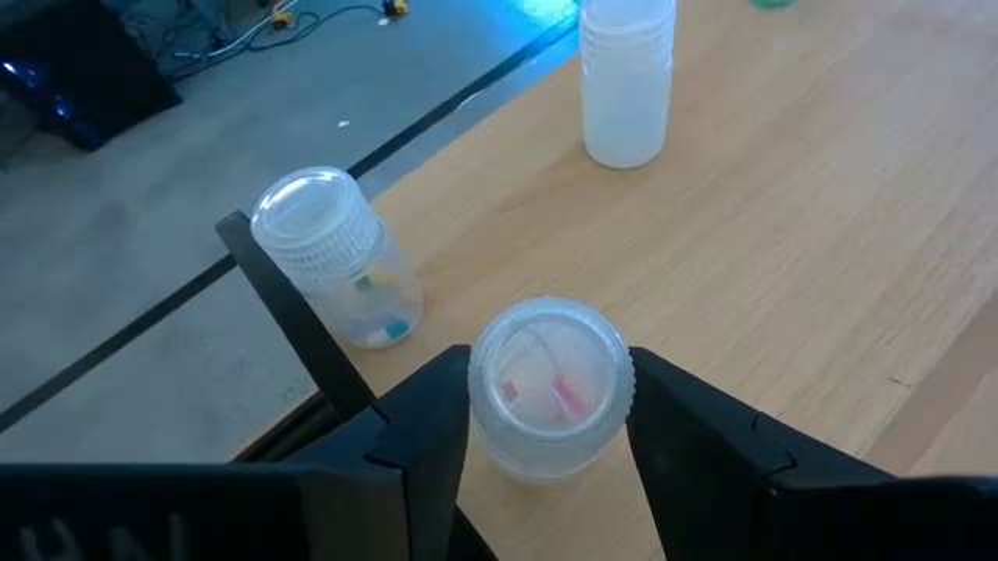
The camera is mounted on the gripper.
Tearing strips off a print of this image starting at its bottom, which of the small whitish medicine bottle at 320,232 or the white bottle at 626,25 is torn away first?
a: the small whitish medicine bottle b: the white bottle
a
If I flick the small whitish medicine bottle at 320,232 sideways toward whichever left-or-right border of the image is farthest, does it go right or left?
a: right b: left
a
